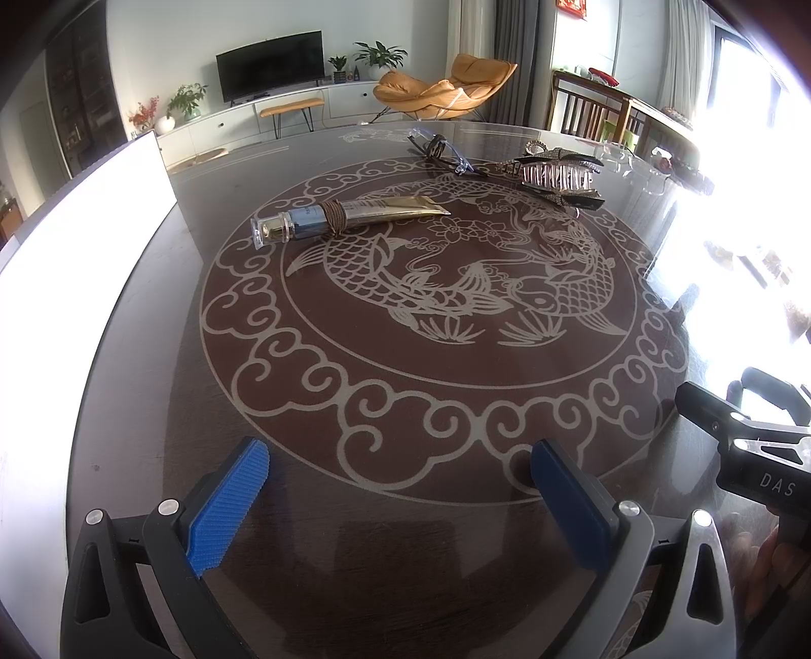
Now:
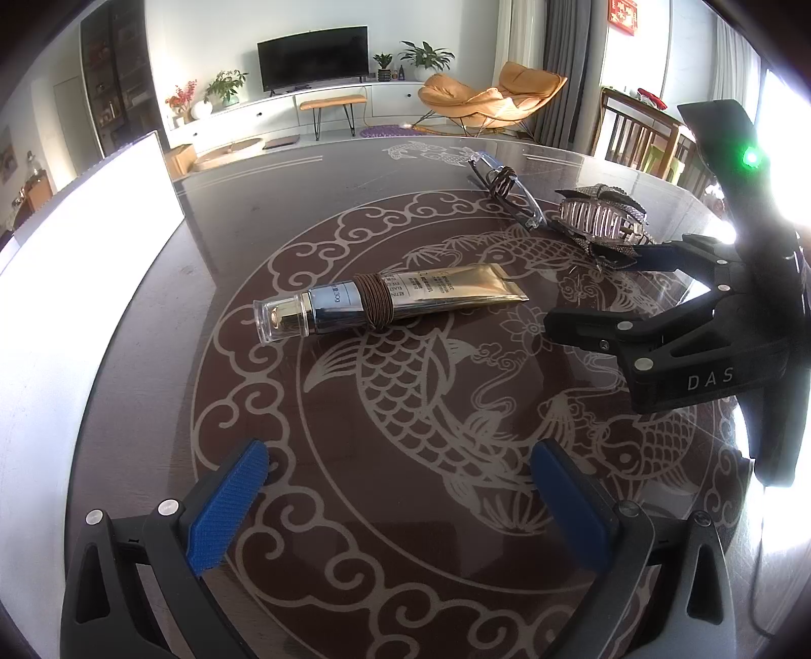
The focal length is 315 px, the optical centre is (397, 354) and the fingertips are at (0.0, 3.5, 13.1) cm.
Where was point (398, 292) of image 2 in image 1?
[350, 208]
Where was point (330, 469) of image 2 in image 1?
[305, 313]
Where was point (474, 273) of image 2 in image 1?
[407, 199]
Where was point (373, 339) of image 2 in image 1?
[334, 243]
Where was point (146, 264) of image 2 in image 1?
[149, 235]
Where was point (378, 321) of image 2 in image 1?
[337, 227]
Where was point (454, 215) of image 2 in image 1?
[395, 172]
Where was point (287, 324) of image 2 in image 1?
[273, 234]
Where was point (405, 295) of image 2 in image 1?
[355, 211]
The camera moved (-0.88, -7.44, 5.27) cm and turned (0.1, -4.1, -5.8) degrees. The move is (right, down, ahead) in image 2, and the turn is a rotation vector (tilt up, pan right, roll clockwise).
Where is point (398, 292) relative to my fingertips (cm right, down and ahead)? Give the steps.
Match in image 1: (350, 208)
Lens distortion: too large to triangulate
Estimated depth ≈ 15.2 cm
Right of the camera = (x − centre x) × depth ÷ focal length = (398 − 397) × 15.2 ÷ 315 = 0.0 cm
Down from the camera = (y − centre y) × depth ÷ focal length = (292 − 354) × 15.2 ÷ 315 = -3.0 cm
Offset = (right, down, depth) − fingertips = (0.0, -3.0, 15.2) − (0.0, 3.5, 13.1) = (0.0, -6.5, 2.1) cm
Between the fingers? no
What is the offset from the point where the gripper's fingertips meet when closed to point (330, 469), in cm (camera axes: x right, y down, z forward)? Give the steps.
Match in image 1: (305, 313)
Lens distortion: small
With the camera's turn undone = (305, 313) rotated by (-0.1, 4.1, 5.8) degrees = (333, 306)
Shift in y = 306 − 469 = -163 px
Pixels from centre = 306 − 354 = -48 px
Depth = (focal length × move down − pixels from centre × move ahead) ÷ shift = (315 × (-7.44) − (-48) × 5.27) ÷ (-163) = (-2343.6 − (-252.96)) ÷ (-163) = -2090.64 ÷ (-163) = 12.8 cm
Right of the camera ≈ -2.9 cm
Down from the camera ≈ 5.0 cm
Offset = (right, down, depth) − fingertips = (-2.9, 5.0, 12.8) − (0.0, 3.5, 13.1) = (-2.9, 1.5, -0.3) cm
Between the fingers? maybe
